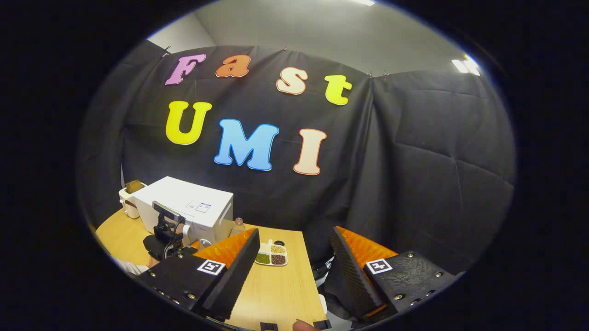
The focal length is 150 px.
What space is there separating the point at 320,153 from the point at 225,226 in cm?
67.4

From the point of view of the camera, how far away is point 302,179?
865mm

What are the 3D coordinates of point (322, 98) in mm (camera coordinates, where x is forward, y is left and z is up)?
(804, -168, 494)

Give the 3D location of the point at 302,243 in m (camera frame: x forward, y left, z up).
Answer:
(0.724, -0.036, -0.471)

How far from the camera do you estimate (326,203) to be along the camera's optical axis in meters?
0.90

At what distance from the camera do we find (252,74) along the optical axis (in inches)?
28.04

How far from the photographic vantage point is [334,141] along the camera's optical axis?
2.789ft

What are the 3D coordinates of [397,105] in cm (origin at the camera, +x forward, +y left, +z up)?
(63.3, -59.4, 42.6)

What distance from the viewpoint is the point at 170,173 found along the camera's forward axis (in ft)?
2.35

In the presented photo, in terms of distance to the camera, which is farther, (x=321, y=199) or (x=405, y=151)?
(x=321, y=199)

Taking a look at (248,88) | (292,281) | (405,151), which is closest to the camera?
(292,281)

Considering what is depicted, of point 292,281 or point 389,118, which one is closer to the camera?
point 292,281

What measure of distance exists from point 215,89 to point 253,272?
111.4 centimetres

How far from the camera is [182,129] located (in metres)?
0.69

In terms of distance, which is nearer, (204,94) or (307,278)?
(307,278)

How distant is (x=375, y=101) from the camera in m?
0.76

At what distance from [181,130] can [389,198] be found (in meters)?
1.29

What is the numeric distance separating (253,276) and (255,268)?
0.166 ft

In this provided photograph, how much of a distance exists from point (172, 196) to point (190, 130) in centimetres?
48.6

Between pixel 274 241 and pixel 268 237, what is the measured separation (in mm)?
40

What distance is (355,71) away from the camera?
0.78 m

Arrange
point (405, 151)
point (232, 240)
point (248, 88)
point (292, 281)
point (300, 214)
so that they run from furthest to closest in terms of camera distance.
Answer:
1. point (300, 214)
2. point (248, 88)
3. point (405, 151)
4. point (292, 281)
5. point (232, 240)

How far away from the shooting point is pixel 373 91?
2.504 feet
